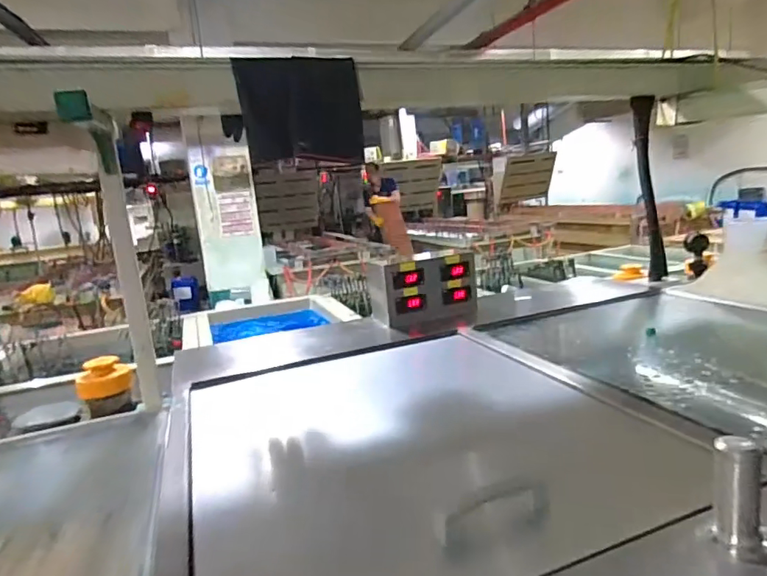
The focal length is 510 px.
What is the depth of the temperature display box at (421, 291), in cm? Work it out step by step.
Edge pixels: (367, 290), (476, 290)
Physical span ~ 32.8 cm
Span in pixels = 476 - 367 = 109 px
Depth = focal length * physical span / span in pixels = 510 * 32.8 / 109 = 153.5 cm
